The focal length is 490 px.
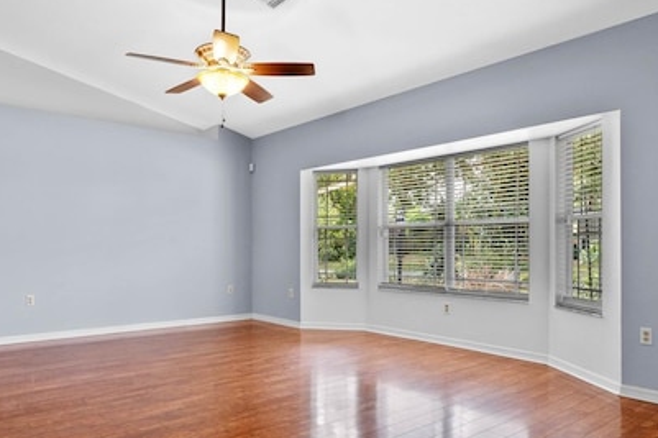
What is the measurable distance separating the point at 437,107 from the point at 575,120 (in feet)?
4.55

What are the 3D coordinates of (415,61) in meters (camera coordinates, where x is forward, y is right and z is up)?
(4.79, 0.80, 1.47)

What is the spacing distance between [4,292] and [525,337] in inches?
218

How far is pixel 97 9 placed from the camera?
13.8ft

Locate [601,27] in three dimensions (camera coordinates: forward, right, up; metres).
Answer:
(3.99, 2.07, 1.46)

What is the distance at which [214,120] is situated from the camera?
6743mm

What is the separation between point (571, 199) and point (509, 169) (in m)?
0.77

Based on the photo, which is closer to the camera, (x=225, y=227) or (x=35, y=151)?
(x=35, y=151)

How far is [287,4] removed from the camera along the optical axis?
3898 millimetres

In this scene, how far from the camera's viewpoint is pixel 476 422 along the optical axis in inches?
121

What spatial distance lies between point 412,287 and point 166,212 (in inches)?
134

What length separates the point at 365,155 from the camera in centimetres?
591

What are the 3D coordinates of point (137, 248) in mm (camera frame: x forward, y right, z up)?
(6226, -2516, -391)

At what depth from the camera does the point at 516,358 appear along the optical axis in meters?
4.85

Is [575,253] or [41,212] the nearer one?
[575,253]

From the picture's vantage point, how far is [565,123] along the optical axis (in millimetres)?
4291

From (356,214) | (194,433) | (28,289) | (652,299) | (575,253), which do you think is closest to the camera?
(194,433)

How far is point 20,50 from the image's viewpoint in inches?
202

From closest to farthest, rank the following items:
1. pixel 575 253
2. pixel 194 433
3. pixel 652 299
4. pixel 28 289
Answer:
1. pixel 194 433
2. pixel 652 299
3. pixel 575 253
4. pixel 28 289

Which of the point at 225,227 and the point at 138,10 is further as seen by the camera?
the point at 225,227

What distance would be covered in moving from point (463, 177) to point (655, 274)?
224 centimetres

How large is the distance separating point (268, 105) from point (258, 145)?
1.31m

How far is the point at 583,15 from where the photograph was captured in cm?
385
